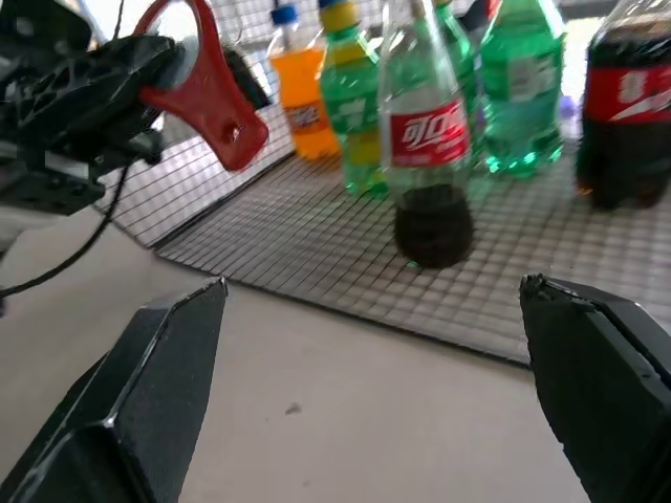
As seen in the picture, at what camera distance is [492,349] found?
0.216 meters

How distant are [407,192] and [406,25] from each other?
0.309 feet

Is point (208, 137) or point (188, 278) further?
point (188, 278)

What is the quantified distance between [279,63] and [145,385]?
440mm

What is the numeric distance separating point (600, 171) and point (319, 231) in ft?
0.694

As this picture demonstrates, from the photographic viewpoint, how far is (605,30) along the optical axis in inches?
9.49

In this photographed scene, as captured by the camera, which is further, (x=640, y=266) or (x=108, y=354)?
(x=640, y=266)

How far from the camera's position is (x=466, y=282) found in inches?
10.33

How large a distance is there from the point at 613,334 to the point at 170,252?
0.376 meters

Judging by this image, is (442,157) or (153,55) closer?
(153,55)

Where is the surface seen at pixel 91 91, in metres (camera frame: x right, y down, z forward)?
(-0.095, -0.063, 0.163)

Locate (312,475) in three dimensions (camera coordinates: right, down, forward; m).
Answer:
(-0.007, 0.103, 0.186)

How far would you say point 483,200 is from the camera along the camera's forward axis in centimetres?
32.7

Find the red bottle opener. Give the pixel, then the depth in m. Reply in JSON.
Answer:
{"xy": [211, 88], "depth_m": 0.159}

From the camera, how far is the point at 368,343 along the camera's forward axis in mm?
243

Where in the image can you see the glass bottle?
(425, 126)

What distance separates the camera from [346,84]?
12.87 inches

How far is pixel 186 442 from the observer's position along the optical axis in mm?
75

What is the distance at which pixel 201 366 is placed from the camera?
0.277ft
